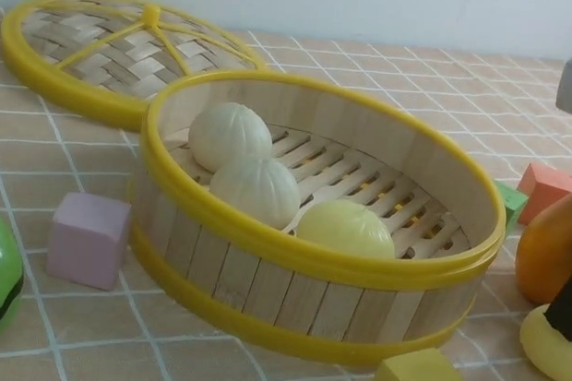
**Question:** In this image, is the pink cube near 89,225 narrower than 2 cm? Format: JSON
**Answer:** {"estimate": false}

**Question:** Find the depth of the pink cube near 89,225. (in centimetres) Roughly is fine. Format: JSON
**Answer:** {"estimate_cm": 42}

